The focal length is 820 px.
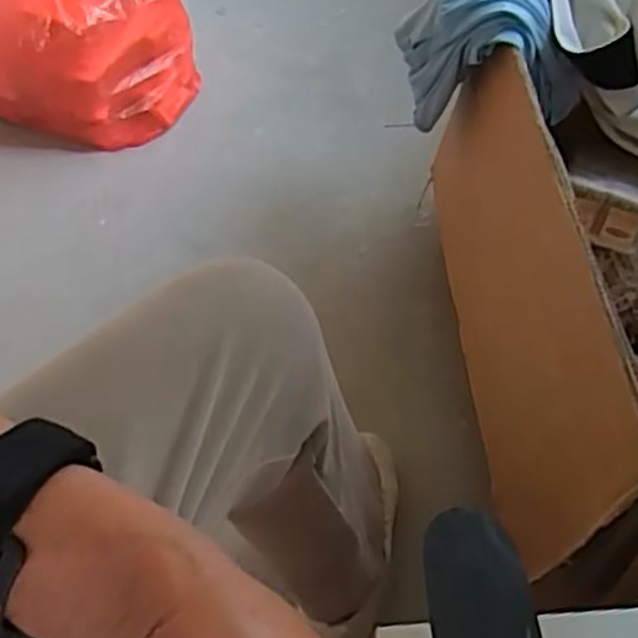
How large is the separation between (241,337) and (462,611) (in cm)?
21.2

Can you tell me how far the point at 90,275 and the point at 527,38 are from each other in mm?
709

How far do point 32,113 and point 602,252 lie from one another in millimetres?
877

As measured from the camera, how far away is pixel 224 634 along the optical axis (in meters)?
0.231

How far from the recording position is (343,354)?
117.6 cm

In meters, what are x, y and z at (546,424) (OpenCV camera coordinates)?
(0.216, 0.094, 0.801)

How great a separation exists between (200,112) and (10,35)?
0.328 meters

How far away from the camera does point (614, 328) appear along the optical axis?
2.215 feet

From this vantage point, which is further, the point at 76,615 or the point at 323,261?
the point at 323,261

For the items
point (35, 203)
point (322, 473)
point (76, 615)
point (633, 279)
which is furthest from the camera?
point (35, 203)

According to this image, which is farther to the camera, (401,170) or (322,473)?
(401,170)

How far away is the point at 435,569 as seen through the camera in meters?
0.536

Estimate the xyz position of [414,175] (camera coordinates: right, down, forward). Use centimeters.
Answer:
(14.7, -22.3, 122.3)

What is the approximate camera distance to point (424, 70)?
0.982 metres

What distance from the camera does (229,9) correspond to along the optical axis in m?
1.503

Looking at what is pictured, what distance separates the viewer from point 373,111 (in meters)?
1.355

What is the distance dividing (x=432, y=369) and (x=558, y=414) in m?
0.348

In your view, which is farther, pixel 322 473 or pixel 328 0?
pixel 328 0

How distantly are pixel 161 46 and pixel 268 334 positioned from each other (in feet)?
2.794

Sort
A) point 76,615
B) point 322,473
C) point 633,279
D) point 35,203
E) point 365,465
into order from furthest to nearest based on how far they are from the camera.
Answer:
1. point 35,203
2. point 633,279
3. point 365,465
4. point 322,473
5. point 76,615

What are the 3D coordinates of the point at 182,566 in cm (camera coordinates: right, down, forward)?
(-3.9, 6.8, 24.7)

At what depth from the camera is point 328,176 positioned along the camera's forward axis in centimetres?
129.5

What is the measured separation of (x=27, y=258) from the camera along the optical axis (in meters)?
1.199
